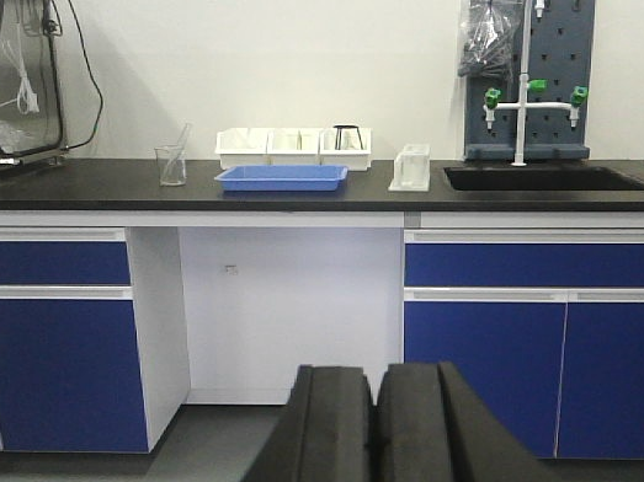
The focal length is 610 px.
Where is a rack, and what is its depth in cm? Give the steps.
Location: (411, 169)
Endpoints: (394, 167), (429, 167)
Size in the image = 429 - 394 = 35 px
Actual size ≈ 8.7 cm
Distance from the camera = focal length × actual size / size in the image = 610 × 8.7 / 35 = 151.6 cm
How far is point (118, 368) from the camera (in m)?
1.561
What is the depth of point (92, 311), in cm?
152.1
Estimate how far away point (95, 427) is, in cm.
160.6
